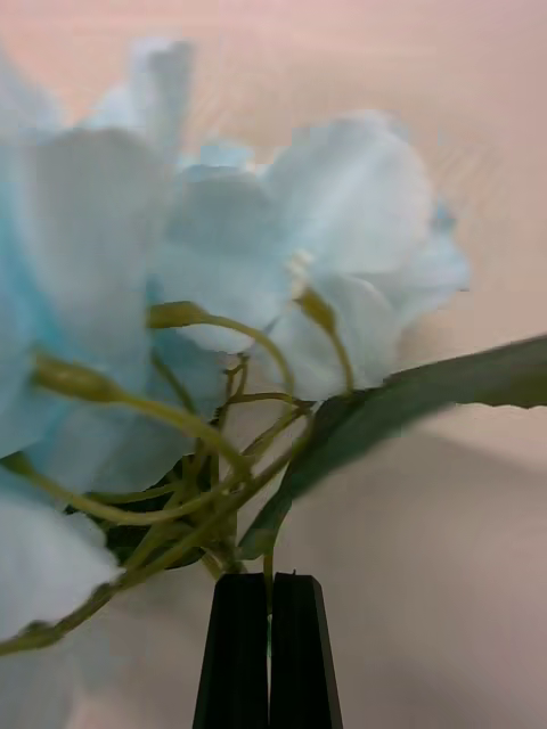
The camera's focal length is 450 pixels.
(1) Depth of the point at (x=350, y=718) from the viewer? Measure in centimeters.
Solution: 14.4 cm
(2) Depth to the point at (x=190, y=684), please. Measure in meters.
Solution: 0.146 m
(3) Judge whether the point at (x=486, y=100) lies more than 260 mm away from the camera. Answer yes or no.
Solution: No
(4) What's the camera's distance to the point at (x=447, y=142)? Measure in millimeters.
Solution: 139 mm
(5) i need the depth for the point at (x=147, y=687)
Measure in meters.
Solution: 0.147 m
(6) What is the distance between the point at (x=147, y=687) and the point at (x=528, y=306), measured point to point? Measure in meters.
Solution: 0.175 m
